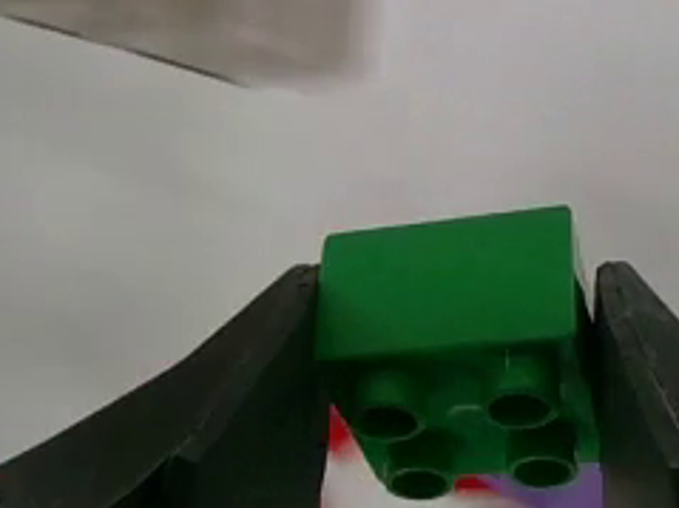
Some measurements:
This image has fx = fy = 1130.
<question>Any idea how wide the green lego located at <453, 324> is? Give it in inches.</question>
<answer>1.2 in</answer>
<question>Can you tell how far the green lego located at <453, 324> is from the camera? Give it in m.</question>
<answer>0.130 m</answer>
